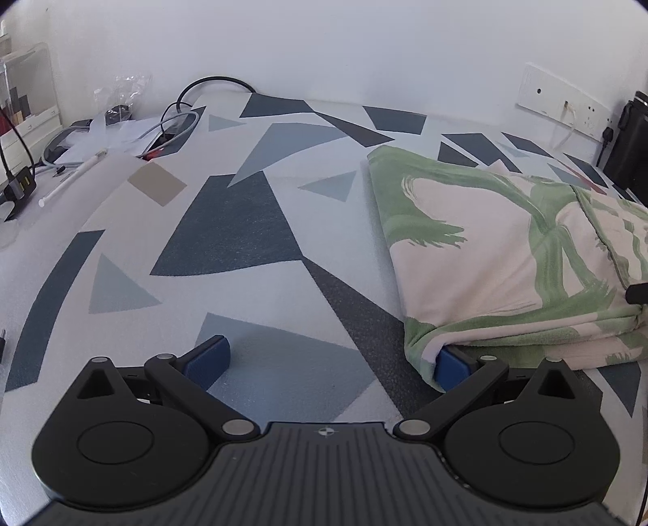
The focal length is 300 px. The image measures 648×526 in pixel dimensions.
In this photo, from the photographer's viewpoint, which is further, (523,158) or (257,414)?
(523,158)

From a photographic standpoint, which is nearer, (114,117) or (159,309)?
(159,309)

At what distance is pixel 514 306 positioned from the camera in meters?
0.151

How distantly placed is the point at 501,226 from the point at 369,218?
102 millimetres

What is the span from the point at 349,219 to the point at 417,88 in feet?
1.176

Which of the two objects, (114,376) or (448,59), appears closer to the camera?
(114,376)

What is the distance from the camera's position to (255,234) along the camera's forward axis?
0.703ft

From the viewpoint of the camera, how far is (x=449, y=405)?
2.66 inches

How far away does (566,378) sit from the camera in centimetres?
6.7

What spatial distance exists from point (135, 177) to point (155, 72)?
280mm

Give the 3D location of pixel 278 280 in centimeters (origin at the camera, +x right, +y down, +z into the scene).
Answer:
(-2.9, 0.8, 18.3)

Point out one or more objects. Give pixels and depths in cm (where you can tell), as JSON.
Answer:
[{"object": "plastic bag", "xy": [122, 93], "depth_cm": 38.4}, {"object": "geometric table cover", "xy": [227, 227], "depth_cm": 22.1}, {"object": "pen", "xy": [71, 175]}]

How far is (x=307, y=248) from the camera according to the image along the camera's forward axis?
0.202 metres

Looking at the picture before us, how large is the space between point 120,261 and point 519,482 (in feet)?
0.793

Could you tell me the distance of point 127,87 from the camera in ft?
1.244

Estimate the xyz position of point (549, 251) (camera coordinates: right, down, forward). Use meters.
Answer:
(0.168, -0.012, 0.180)

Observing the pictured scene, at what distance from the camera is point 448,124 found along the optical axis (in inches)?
16.63

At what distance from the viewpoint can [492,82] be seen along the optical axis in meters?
0.399
